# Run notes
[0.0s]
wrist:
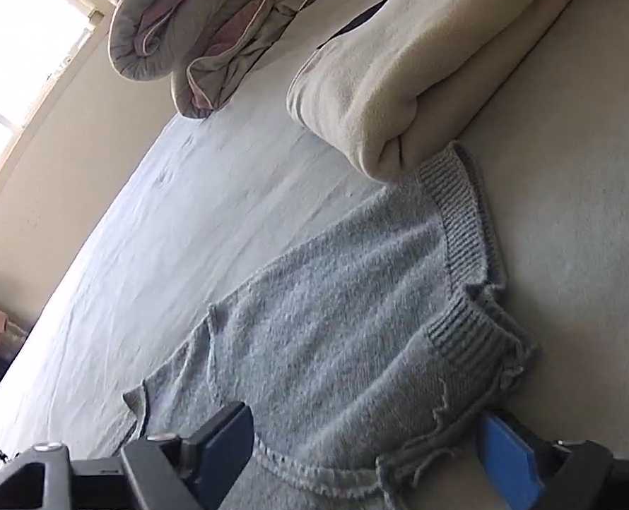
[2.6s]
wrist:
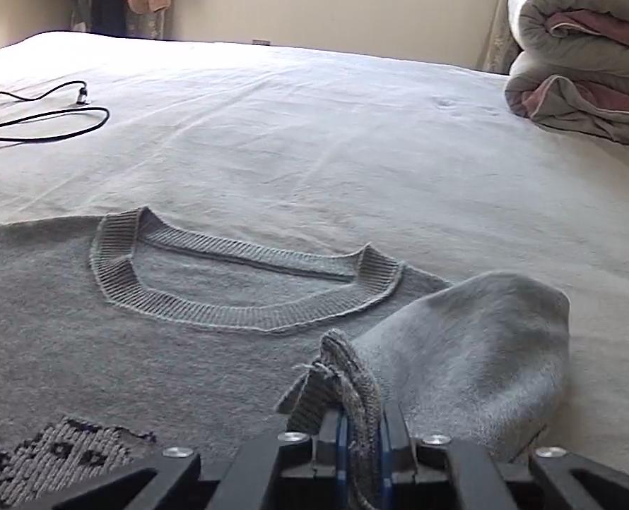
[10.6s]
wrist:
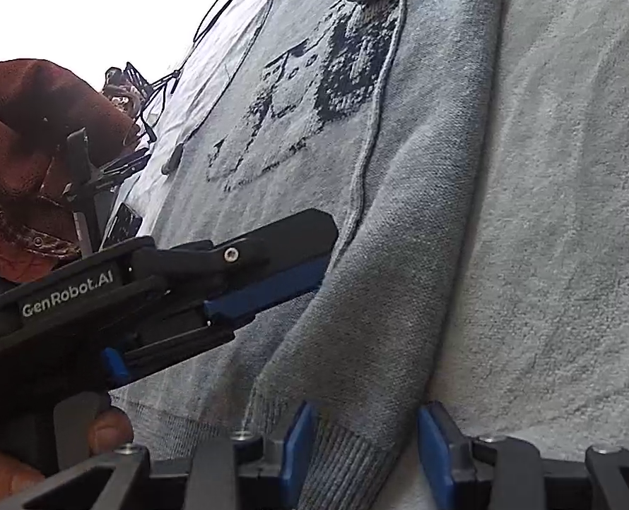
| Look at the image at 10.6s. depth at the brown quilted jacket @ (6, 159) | 87.1 cm. |
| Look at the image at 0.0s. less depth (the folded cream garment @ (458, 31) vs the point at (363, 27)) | The folded cream garment @ (458, 31). |
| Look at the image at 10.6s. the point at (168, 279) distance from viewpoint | 16.7 cm. |
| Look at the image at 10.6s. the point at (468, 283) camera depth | 16.0 cm. |
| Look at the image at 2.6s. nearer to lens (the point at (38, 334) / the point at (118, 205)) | The point at (38, 334). |
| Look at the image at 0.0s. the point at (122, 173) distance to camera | 235.4 cm. |
